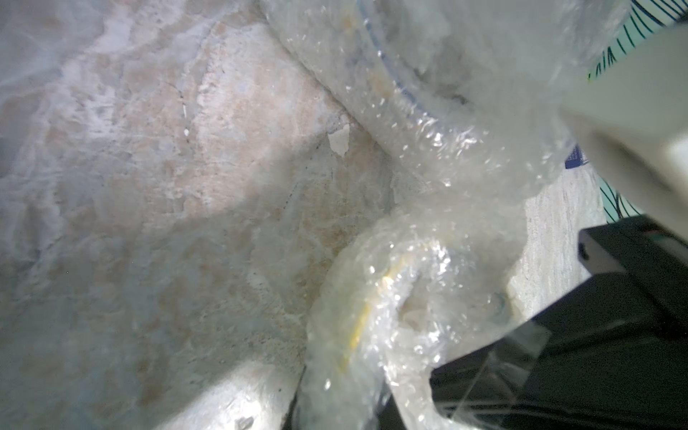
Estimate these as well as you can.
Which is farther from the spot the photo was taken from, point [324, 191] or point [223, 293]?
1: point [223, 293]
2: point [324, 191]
2: point [324, 191]
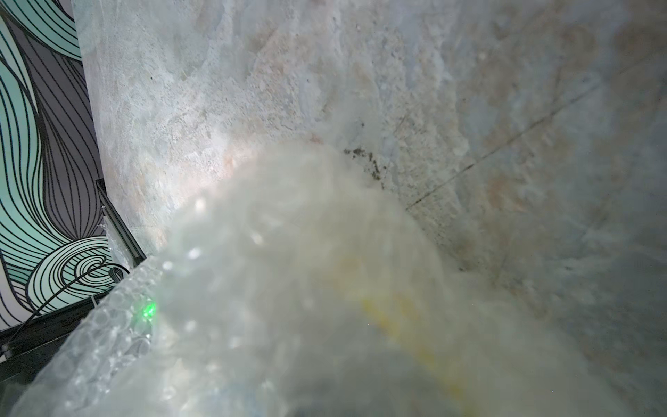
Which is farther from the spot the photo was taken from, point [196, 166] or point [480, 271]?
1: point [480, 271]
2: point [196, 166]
2: point [196, 166]
